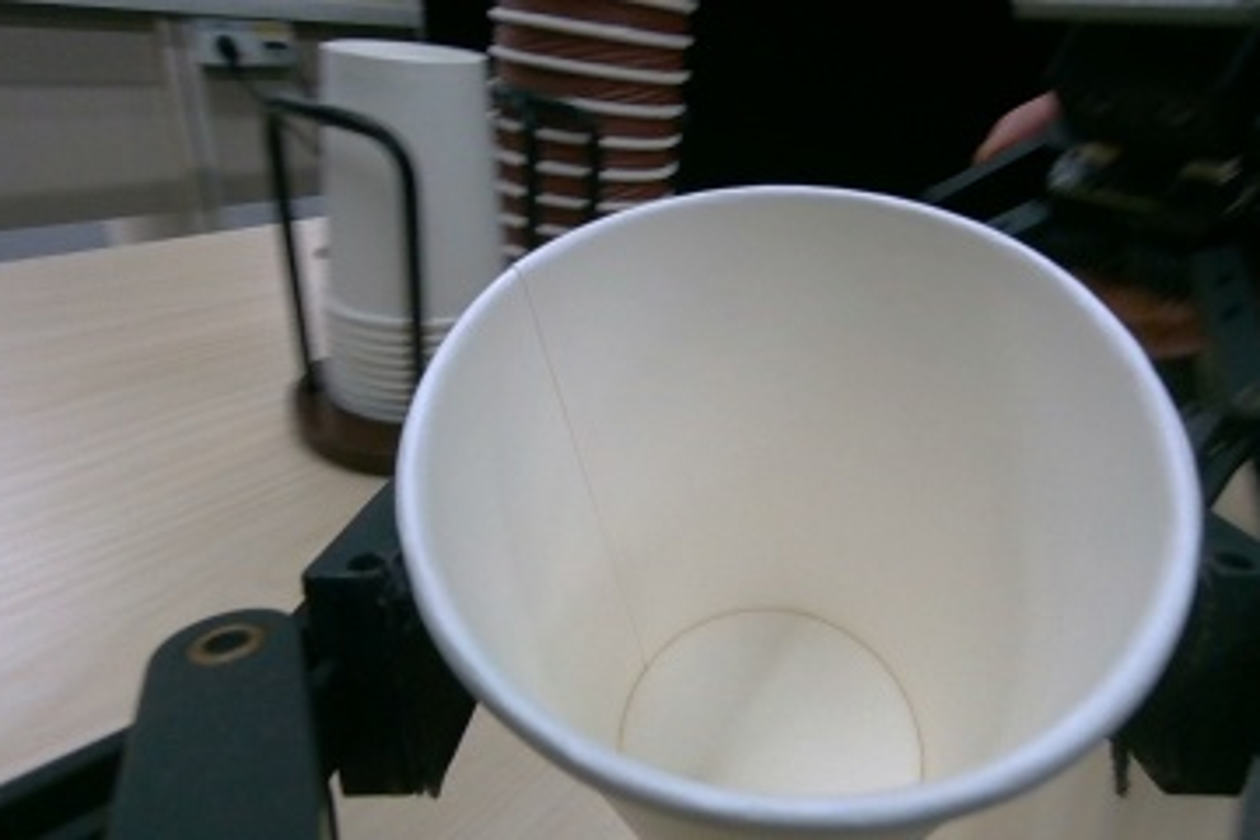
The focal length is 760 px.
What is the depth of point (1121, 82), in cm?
18.8
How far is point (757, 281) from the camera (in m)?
0.09
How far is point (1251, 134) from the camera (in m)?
0.18
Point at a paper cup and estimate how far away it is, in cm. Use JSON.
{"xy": [803, 502], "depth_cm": 11.5}
